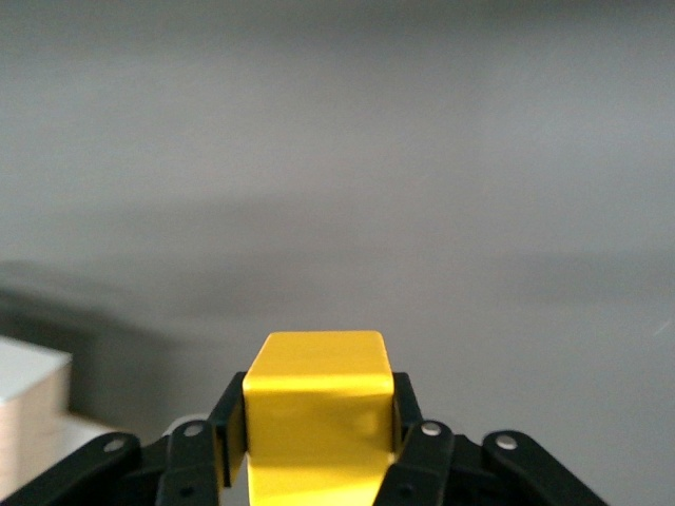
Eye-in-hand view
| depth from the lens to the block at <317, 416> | 0.133 meters. |
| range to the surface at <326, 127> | 0.406 meters. |
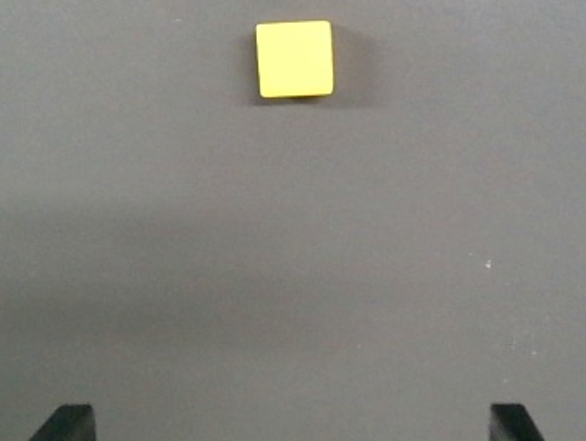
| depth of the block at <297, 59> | 0.459 meters. |
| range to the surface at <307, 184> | 0.532 meters. |
